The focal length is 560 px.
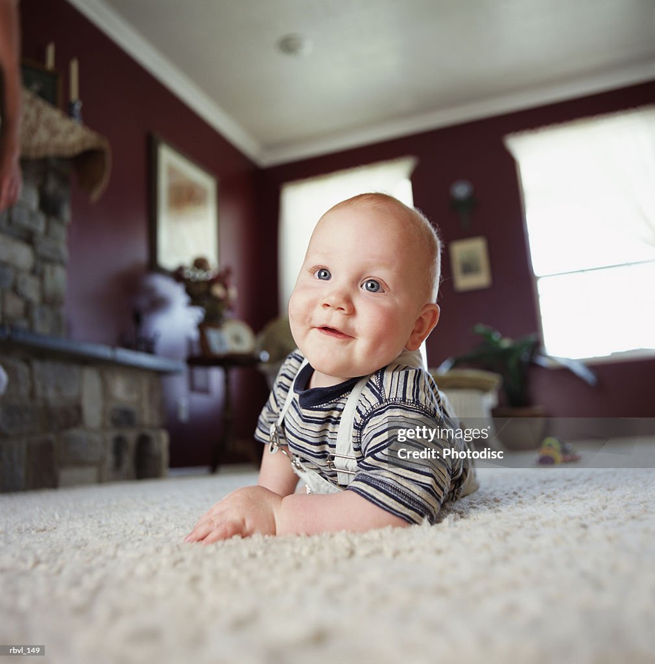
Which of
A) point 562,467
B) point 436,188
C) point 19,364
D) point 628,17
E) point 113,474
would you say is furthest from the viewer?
point 436,188

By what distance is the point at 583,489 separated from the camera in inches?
34.8

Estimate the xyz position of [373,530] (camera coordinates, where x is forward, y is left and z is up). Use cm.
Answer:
(57, -5, -20)

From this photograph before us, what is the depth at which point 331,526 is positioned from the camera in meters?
0.61

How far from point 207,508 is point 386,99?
390cm

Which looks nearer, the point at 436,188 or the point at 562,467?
the point at 562,467

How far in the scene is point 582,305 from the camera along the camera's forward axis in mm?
3902

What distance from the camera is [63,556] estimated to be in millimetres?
525

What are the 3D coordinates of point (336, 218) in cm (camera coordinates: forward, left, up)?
(76, -1, 15)

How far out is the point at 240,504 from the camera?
0.62m

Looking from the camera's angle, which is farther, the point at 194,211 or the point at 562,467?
the point at 194,211

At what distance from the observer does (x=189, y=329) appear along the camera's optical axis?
368 cm

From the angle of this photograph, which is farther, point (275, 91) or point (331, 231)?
point (275, 91)

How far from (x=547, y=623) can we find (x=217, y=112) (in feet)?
14.7

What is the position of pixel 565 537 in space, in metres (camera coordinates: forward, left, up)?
(0.51, -0.22, -0.19)

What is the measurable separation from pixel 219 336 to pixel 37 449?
1510 millimetres

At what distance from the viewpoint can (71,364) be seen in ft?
7.40

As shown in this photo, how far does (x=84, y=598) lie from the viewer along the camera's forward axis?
38cm

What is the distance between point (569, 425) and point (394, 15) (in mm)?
2498

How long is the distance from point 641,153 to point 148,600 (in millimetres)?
4438

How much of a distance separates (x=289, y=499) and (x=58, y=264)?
215 centimetres

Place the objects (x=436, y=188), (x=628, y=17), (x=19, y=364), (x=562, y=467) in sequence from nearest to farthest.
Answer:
(x=562, y=467)
(x=19, y=364)
(x=628, y=17)
(x=436, y=188)

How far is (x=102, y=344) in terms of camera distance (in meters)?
2.91
